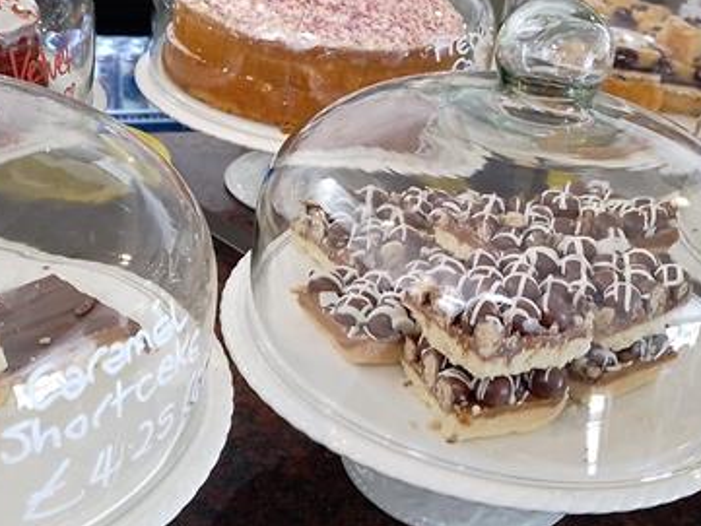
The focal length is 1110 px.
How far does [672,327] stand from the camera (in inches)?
49.3

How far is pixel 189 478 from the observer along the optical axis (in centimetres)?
97

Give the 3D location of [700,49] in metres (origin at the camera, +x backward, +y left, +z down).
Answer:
(-2.22, -0.71, -0.43)

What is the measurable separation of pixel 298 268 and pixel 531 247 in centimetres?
29

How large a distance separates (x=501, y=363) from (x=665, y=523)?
311 millimetres

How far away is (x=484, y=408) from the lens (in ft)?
3.70

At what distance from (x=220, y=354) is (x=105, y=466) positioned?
24 centimetres

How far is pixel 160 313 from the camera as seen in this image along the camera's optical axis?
108 centimetres

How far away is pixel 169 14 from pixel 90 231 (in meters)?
0.99

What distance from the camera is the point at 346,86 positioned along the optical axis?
1.83 meters

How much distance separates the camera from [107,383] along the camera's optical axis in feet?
3.31

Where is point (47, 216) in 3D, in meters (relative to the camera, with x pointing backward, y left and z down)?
(-1.07, 0.29, -0.04)

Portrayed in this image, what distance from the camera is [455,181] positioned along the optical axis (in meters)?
1.29

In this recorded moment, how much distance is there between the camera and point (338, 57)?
1810 mm

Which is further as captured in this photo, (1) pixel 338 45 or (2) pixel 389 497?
(1) pixel 338 45

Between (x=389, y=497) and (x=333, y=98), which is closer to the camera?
(x=389, y=497)

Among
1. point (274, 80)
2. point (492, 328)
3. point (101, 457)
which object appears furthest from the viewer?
point (274, 80)

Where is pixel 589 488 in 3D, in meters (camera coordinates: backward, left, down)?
(-1.07, -0.23, 0.22)

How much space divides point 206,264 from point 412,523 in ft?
1.17

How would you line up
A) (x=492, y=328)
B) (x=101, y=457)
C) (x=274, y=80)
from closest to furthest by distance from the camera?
(x=101, y=457), (x=492, y=328), (x=274, y=80)

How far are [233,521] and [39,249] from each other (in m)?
0.35

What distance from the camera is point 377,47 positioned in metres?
1.83

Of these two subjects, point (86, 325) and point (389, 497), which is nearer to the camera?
point (86, 325)
